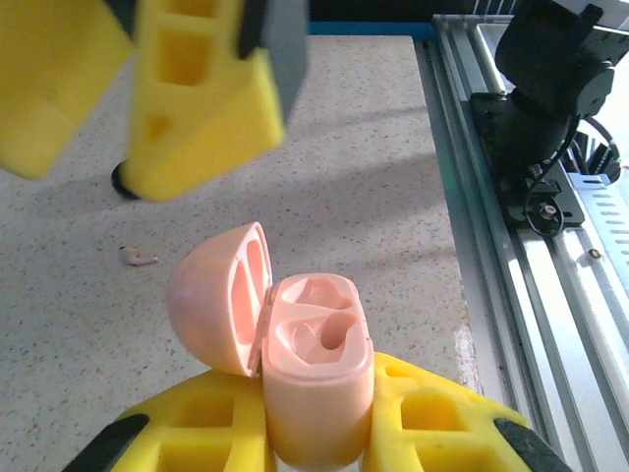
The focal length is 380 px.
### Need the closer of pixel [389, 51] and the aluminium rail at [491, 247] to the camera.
The aluminium rail at [491, 247] is the nearer one.

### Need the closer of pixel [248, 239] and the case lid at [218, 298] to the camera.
The case lid at [218, 298] is the nearer one.

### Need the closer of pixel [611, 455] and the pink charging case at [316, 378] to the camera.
The pink charging case at [316, 378] is the nearer one.

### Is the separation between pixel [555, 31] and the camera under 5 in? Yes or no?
no

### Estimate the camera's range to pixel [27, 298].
Roughly 317 mm.

